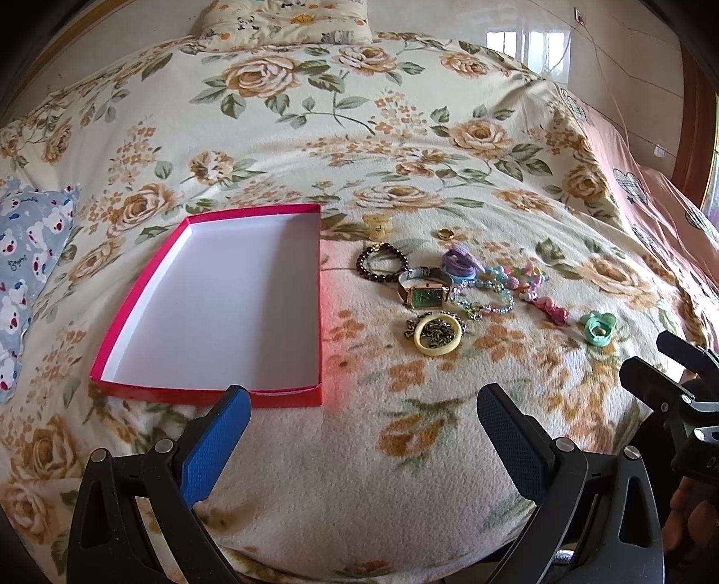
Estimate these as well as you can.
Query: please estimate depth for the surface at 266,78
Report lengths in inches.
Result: 17.0 inches or so.
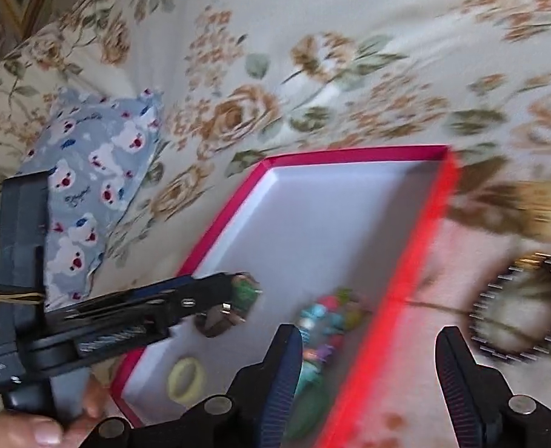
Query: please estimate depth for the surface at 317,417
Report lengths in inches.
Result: 7.7 inches or so.
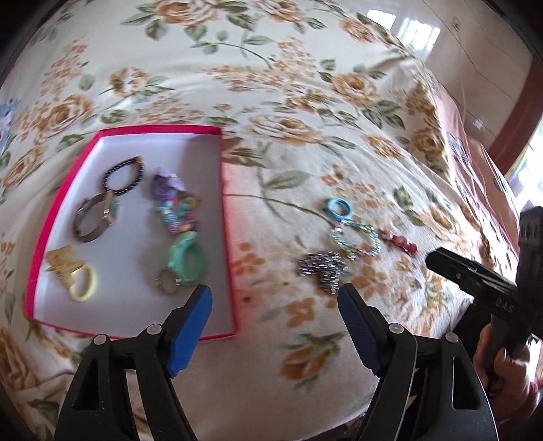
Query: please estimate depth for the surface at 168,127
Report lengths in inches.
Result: 10.2 inches or so.
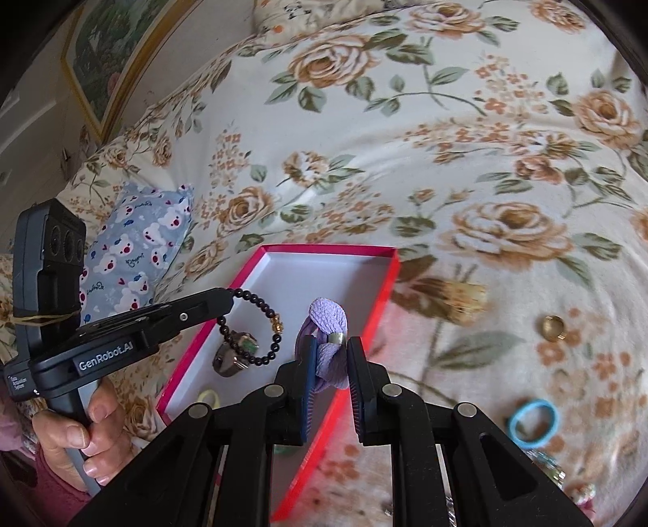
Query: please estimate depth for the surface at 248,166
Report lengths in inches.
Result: 20.5 inches or so.
